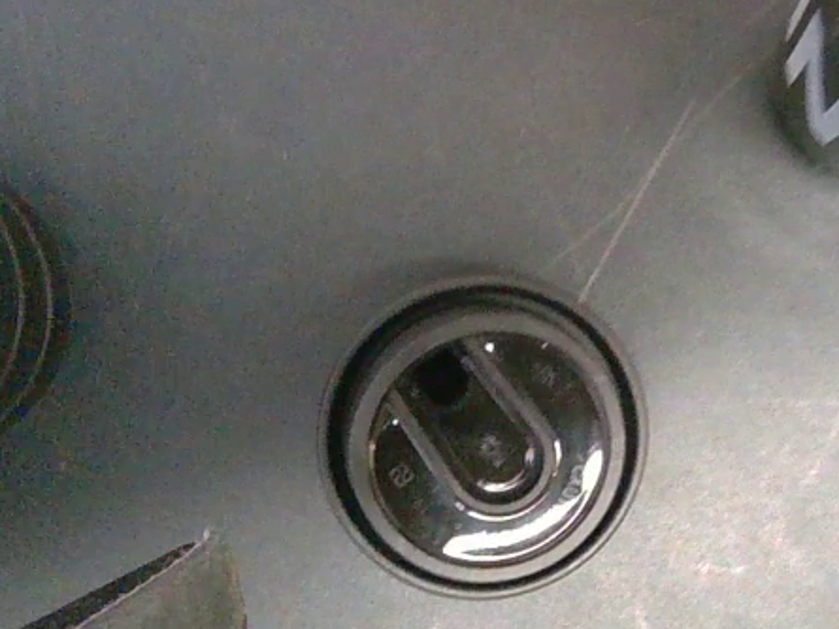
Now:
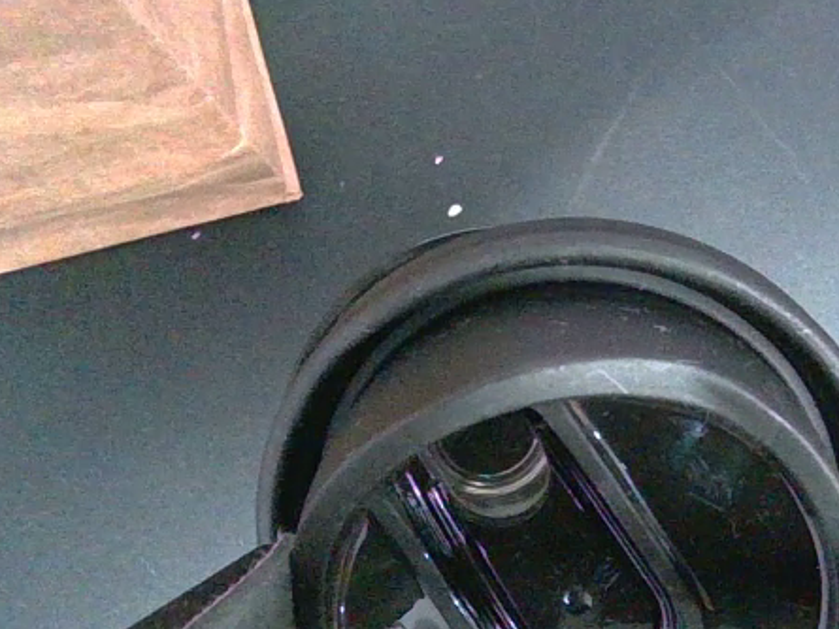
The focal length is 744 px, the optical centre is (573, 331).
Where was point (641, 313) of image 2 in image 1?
moved
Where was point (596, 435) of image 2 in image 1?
moved
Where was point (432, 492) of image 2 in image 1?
moved
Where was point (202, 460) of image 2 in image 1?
[587, 48]
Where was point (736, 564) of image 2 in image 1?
moved
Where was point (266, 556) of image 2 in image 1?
on the gripper
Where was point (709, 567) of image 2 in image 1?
moved
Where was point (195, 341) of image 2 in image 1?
out of view
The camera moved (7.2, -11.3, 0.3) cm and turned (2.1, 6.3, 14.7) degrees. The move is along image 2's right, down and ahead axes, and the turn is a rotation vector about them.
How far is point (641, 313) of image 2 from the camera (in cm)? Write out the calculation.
In image 1: it moved, so can't triangulate
Depth ≈ 8.7 cm
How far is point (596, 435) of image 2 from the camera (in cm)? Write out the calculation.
In image 1: it moved, so can't triangulate
Depth ≈ 8.5 cm
